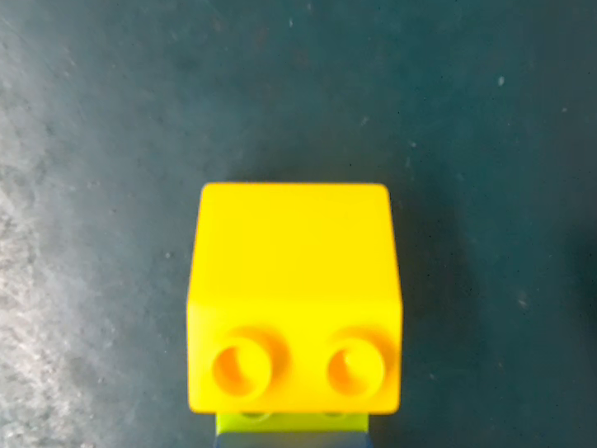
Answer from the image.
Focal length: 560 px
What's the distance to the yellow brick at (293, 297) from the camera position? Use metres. 0.091 metres
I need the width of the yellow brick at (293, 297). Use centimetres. 3.5 centimetres
